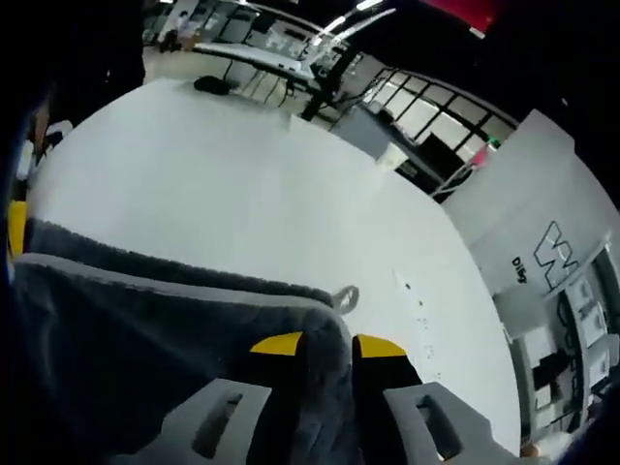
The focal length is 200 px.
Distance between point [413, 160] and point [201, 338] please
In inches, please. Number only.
91.5

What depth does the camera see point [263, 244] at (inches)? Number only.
7.5

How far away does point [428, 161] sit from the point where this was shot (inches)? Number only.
88.6

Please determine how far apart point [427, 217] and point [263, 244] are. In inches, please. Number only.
21.1

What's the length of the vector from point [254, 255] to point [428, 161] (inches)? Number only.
107.6

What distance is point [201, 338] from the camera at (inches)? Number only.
3.9

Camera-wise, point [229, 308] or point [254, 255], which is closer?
point [229, 308]

